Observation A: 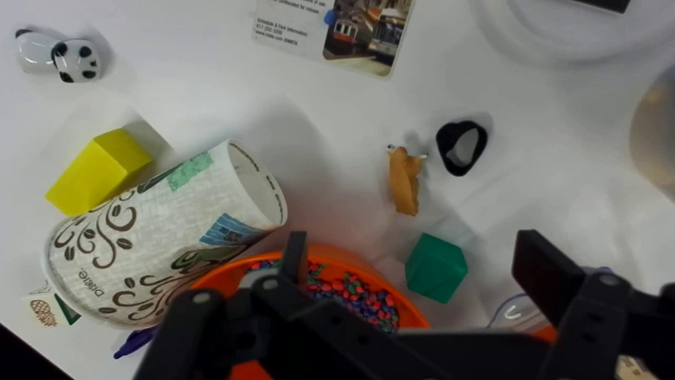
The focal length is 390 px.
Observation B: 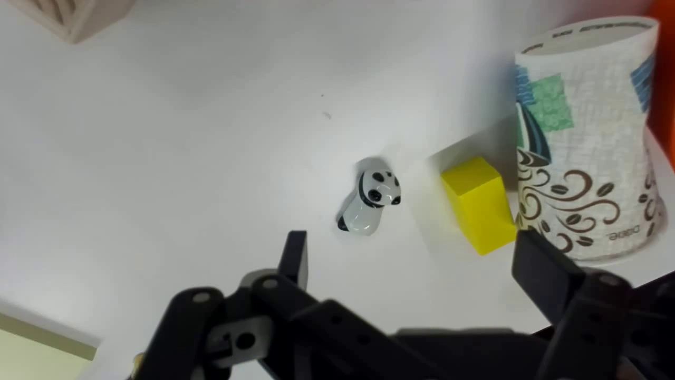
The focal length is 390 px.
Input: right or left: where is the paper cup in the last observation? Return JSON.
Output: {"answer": "right"}
